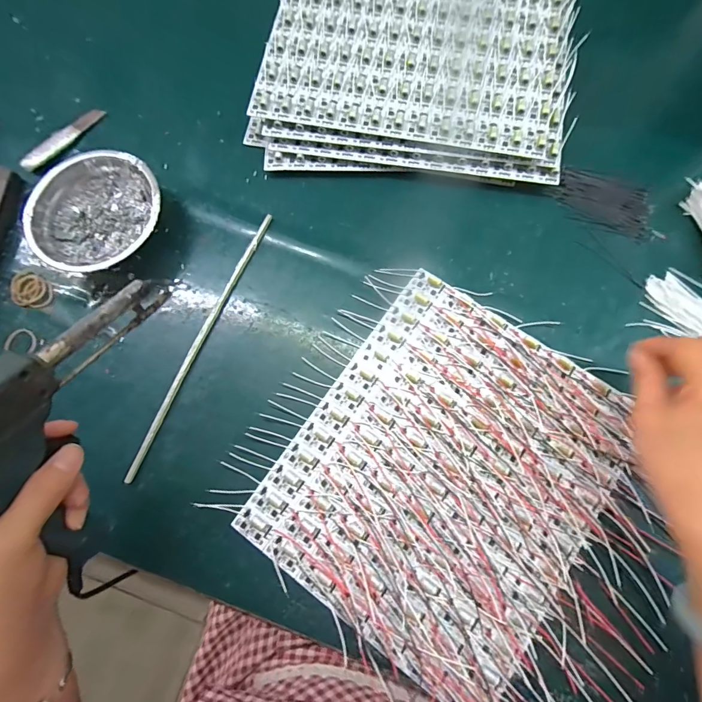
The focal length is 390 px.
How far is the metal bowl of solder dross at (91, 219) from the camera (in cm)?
38.9
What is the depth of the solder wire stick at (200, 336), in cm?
37.8
